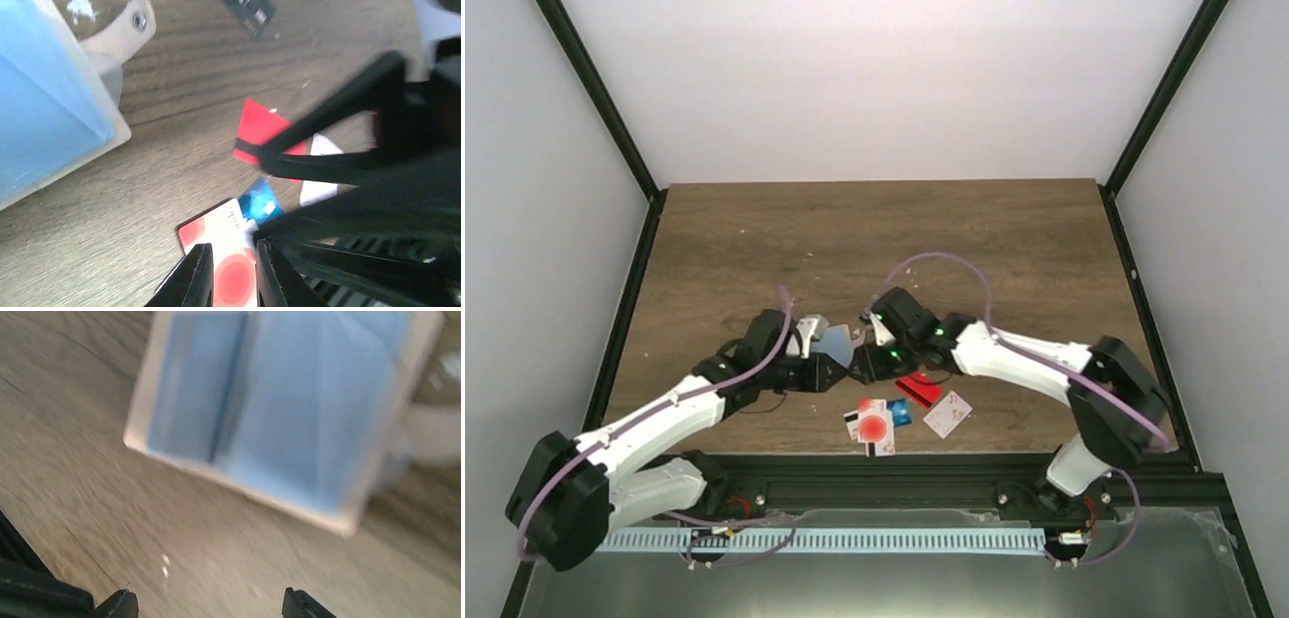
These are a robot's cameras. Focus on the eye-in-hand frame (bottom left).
- how far do I still have to push forward to be even with the card holder @ 296,406
Use cm. Leave out the unit.
= 9.1
- Where does the card holder @ 296,406 lie vertically with respect to the gripper's line of approach, according to the wrist camera in cm? Leave out the unit. Positive means up.
= 4.4
- Could you work out how far sideways the hand needs to shift to line up with the card holder @ 296,406 in cm? Leave out the unit. Positive means right.
= 4.3
